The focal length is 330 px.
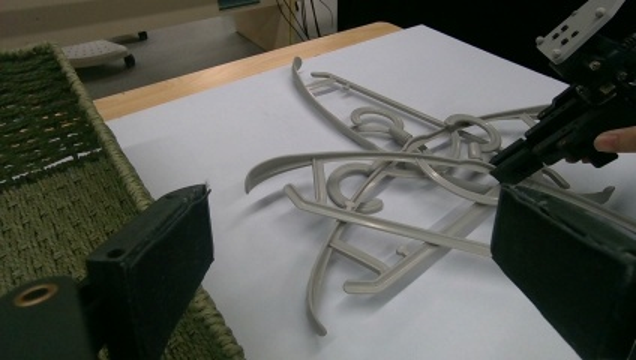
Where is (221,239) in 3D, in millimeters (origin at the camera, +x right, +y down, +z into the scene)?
(-81, 51, 276)

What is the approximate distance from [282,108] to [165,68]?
4.884 feet

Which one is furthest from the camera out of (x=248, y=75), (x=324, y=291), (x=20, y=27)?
(x=20, y=27)

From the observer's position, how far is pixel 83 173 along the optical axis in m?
0.315

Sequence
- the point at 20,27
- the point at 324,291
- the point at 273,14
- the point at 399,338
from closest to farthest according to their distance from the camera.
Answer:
the point at 399,338
the point at 324,291
the point at 20,27
the point at 273,14

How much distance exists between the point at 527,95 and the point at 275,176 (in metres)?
0.410

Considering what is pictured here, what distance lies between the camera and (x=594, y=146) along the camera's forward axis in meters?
0.249

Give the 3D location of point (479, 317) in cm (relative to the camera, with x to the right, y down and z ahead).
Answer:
(12.2, 10.3, 24.1)

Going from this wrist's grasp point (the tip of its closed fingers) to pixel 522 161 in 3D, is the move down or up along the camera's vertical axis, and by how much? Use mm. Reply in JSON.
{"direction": "up", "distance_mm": 23}

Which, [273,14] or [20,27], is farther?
[273,14]

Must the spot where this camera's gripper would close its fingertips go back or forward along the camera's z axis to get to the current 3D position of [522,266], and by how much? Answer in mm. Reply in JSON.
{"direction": "back", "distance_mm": 31}

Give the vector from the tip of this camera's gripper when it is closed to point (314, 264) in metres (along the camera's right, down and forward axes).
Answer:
(-0.013, 0.062, 0.148)

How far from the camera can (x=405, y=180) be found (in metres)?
0.341

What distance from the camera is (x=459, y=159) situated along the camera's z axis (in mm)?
332

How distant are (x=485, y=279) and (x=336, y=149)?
7.68 inches

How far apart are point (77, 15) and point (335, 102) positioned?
117.8 cm

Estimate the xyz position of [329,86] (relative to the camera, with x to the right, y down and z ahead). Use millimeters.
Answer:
(18, -135, 471)

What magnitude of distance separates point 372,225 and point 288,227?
0.074 m

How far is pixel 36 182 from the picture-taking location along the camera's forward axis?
0.303m

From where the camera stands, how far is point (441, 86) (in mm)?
493

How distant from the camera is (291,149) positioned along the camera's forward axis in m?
0.366

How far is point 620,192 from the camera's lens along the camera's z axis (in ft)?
1.127

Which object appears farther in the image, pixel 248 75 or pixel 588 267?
pixel 248 75

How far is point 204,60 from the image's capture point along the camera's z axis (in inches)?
67.54

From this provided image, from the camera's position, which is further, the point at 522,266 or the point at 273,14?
the point at 273,14

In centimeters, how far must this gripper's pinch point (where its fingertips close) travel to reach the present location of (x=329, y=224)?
18.5

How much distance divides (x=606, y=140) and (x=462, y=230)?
0.412 feet
